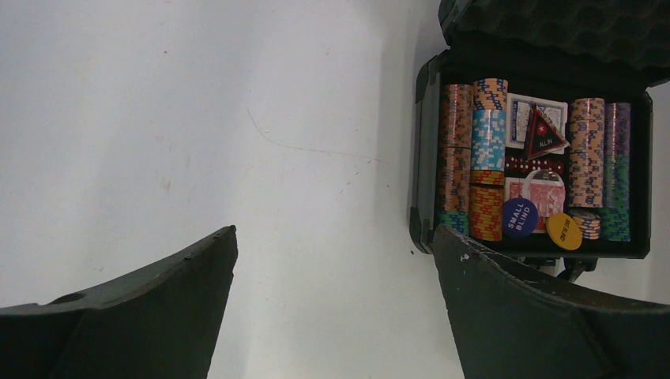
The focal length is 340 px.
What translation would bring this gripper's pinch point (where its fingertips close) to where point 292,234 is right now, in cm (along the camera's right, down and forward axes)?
(-4.5, 2.8, 20.5)

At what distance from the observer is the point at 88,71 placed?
0.31 meters

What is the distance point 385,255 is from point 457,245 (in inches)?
10.59

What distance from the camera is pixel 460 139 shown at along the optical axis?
1.190ft

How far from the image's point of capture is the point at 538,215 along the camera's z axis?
0.40m

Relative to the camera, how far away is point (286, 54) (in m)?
0.36

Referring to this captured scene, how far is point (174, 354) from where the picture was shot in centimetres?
9.2

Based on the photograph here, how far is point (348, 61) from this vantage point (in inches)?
14.76

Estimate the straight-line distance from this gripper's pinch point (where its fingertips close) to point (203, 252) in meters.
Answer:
0.06

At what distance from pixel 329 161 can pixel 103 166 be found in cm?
21.4

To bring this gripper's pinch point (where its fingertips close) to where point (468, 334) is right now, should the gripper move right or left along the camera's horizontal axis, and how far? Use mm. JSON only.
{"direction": "right", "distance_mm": 44}

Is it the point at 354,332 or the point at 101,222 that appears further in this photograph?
the point at 354,332

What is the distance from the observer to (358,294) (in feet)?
1.22

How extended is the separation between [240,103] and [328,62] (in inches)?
4.12

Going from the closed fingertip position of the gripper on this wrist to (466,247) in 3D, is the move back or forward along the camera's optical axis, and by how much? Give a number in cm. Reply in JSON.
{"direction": "back", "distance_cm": 3.7}

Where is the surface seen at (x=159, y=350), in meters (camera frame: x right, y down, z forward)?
(-0.044, 0.040, 0.084)

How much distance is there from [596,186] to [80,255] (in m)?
0.57

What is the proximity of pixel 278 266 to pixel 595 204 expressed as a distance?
392 mm

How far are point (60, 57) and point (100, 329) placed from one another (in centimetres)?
34.4

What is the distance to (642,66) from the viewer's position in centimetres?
40.8

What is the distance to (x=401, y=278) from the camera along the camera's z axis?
1.268 feet

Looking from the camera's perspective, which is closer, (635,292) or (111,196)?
(111,196)

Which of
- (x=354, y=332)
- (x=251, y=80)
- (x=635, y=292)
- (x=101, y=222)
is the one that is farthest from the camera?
(x=635, y=292)

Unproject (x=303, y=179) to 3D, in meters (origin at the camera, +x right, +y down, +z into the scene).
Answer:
(-0.036, -0.011, 0.358)

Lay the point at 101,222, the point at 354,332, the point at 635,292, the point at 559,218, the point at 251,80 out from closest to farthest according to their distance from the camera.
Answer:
the point at 101,222, the point at 251,80, the point at 354,332, the point at 559,218, the point at 635,292

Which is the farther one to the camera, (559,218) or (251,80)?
(559,218)

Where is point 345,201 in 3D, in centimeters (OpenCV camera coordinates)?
(0.9, 1.3, 37.0)
